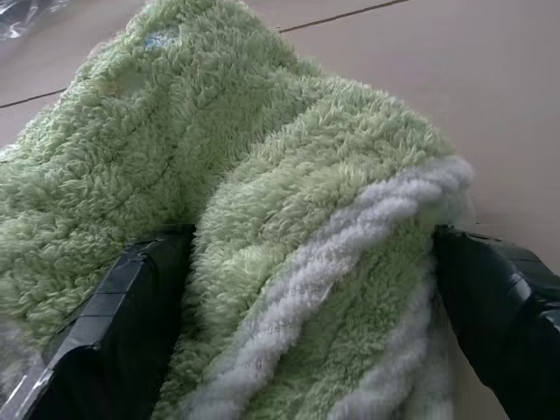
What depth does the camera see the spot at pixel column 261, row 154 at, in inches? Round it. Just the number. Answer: 4
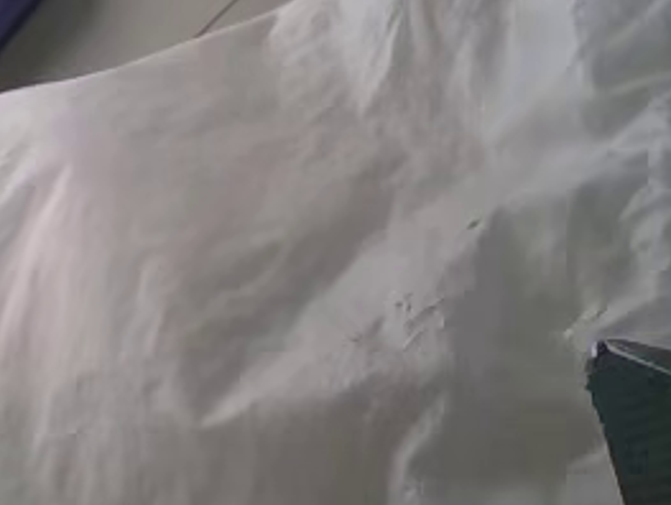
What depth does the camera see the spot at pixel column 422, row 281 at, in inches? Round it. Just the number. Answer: 5
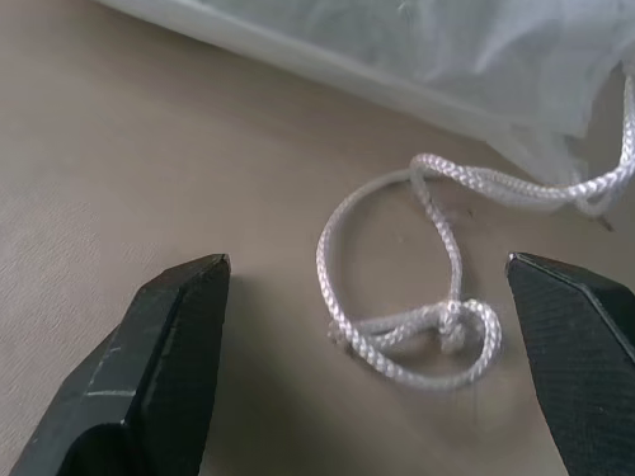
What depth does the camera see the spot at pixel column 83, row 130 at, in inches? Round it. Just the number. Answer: 5
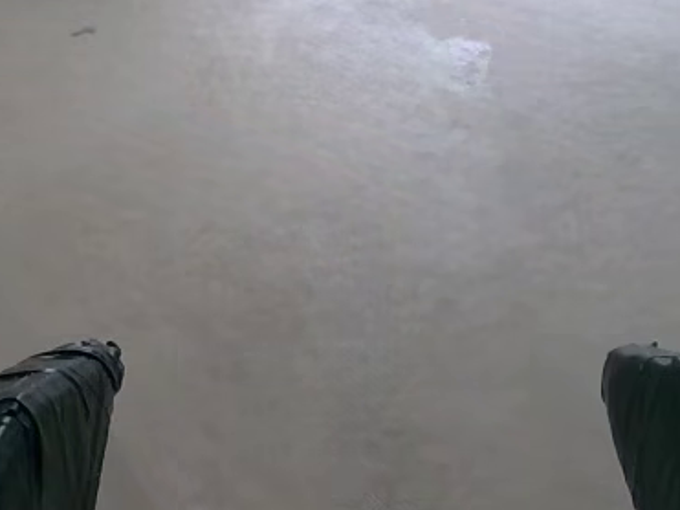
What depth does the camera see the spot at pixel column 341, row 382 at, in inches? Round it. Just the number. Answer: 6
